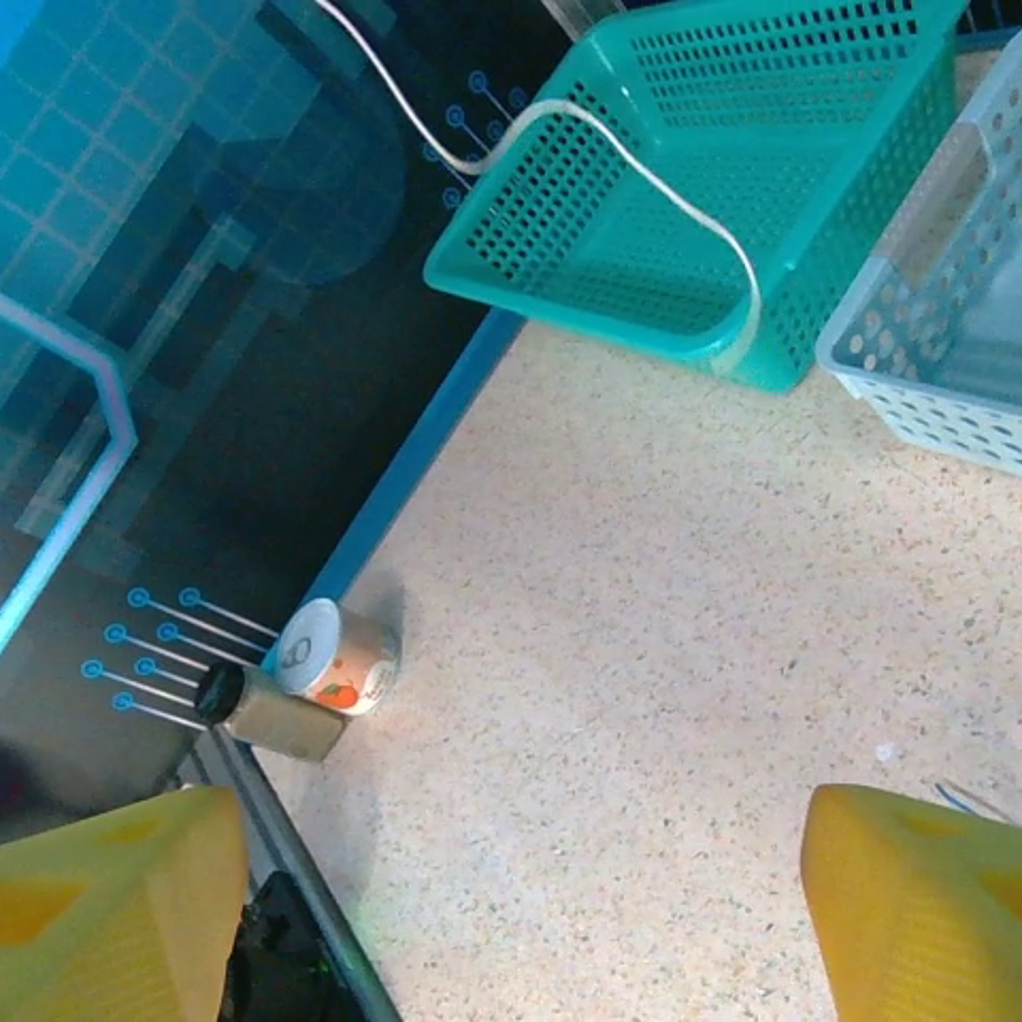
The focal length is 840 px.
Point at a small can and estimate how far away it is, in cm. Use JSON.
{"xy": [339, 658], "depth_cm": 59.7}
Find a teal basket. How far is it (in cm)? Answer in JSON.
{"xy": [793, 116], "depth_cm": 59.6}
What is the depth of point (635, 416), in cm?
58.9
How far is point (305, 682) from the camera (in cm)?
60.1
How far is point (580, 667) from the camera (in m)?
0.518
